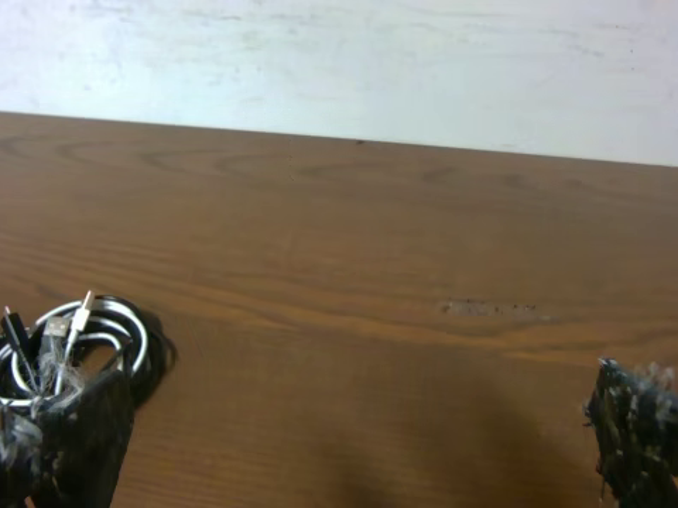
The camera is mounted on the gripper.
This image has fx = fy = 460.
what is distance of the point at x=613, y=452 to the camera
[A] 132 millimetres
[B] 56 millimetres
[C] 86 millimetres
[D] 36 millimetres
[C]
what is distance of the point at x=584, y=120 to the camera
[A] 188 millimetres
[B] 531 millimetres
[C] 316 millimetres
[B]
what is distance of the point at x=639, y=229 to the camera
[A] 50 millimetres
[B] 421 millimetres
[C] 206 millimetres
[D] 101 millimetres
[B]
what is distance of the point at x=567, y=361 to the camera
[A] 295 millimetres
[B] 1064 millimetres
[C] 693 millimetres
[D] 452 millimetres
[A]
